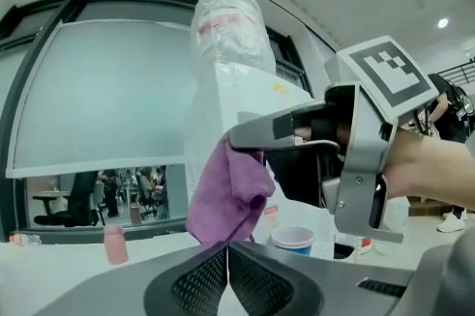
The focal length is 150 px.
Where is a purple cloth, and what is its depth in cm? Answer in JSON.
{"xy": [235, 186], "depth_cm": 15.0}
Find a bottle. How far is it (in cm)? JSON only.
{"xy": [114, 243], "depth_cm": 39.9}
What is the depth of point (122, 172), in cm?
75.1
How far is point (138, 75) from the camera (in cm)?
76.2
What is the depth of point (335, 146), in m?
0.096
